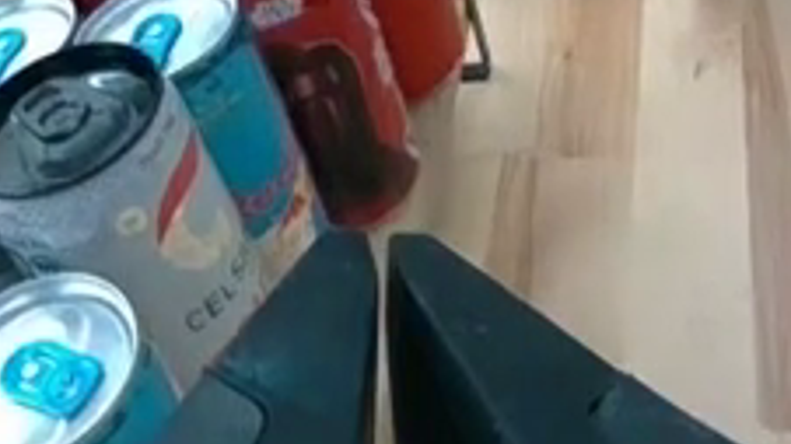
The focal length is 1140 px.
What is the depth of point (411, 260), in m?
0.096
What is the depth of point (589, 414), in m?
0.068
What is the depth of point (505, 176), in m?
0.490
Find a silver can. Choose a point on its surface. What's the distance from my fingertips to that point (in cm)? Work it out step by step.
Where the fingertips would meet: pixel (381, 278), depth ≈ 11.0 cm
Silver can: pixel (99, 187), depth ≈ 26.0 cm
Ahead = object depth − fingertip depth = 26.0 − 11.0 = 15.0 cm
Right of the fingertips ≈ -5.0 cm
Down from the fingertips ≈ 0.5 cm
Total distance = √(ahead² + right² + down²) = √(15.0² + (-5.0)² + 0.5²) = 15.8 cm
